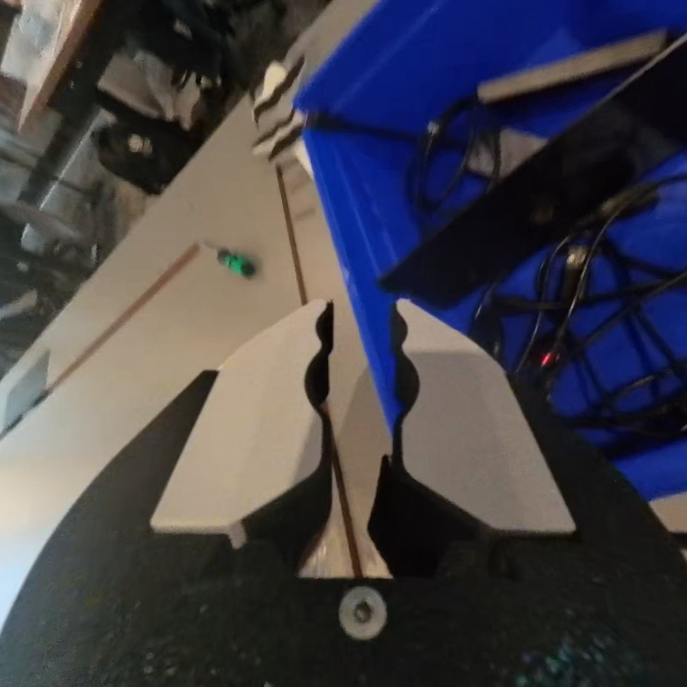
**The spot at (130, 606) is how far from the grey hub seen at (574, 66)?**
0.31 m

**The blue bin seen at (475, 9) is how far from the black divider seen at (605, 144)?**
0.14 m

**The spot at (78, 373) is how far from the spot at (633, 184)?**
0.81 m

**The spot at (619, 277) is how far from the spot at (484, 184)?**
0.11 m

